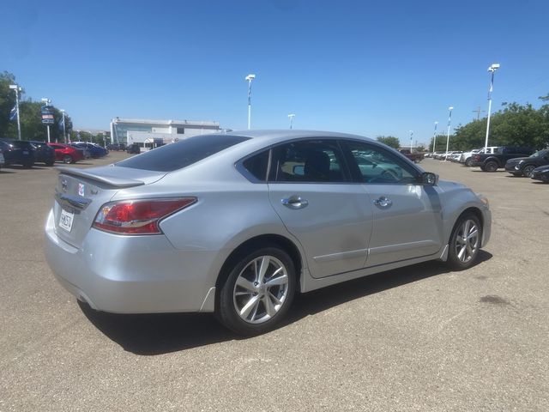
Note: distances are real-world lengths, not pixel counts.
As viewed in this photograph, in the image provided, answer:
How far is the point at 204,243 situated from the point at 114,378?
1.02 meters

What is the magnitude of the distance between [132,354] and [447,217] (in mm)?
3479

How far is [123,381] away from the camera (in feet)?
8.96

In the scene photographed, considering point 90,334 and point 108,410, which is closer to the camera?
point 108,410

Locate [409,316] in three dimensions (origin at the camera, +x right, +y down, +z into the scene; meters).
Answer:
(1.17, 0.96, 3.78)

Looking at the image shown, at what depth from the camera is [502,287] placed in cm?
458

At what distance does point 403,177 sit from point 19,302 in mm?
3890

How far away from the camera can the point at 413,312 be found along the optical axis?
3877 millimetres

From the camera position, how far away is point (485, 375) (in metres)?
2.86

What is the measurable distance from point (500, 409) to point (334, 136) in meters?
2.55

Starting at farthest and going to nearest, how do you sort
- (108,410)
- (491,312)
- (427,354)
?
(491,312) > (427,354) > (108,410)

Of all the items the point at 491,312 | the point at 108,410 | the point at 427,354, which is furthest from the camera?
the point at 491,312

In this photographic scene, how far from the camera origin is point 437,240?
473 centimetres

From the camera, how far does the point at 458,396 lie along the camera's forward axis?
2.63 m

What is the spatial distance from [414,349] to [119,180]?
243cm

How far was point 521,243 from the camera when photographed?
6.73m

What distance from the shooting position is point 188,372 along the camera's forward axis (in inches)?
113

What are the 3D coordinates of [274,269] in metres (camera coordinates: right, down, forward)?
(0.00, 0.51, 3.46)

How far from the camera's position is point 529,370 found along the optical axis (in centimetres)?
292

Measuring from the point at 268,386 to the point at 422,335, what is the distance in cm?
140

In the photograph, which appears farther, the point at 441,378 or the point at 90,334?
the point at 90,334

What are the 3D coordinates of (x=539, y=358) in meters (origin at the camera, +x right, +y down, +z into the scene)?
(1.87, 1.07, 3.08)

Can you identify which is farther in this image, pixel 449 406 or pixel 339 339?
pixel 339 339
